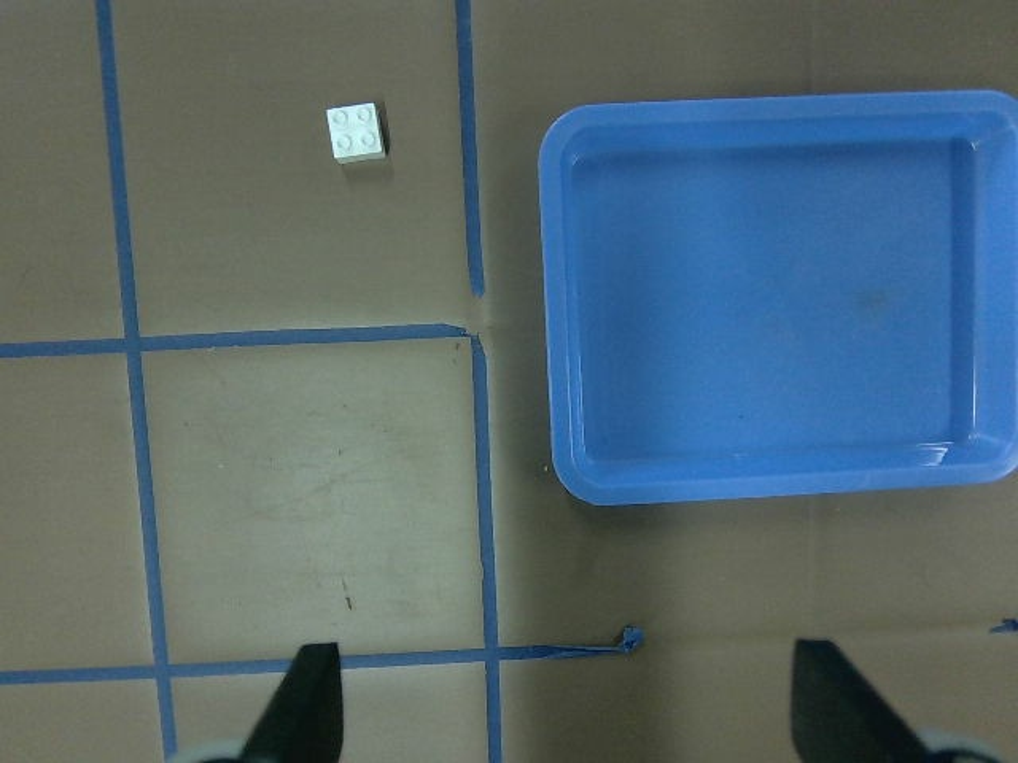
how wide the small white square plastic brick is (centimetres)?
The small white square plastic brick: about 3.4 cm.
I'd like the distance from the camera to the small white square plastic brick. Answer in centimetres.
About 49.2 cm.
